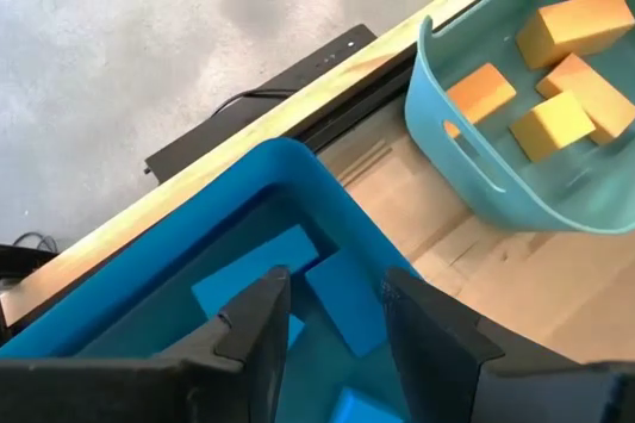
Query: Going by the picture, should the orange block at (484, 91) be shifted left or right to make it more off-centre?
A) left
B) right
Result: B
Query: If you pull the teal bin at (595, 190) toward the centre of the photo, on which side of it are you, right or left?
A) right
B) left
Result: B
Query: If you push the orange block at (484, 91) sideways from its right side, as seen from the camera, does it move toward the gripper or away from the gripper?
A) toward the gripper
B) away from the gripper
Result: A
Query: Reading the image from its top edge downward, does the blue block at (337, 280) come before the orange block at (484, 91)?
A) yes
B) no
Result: B
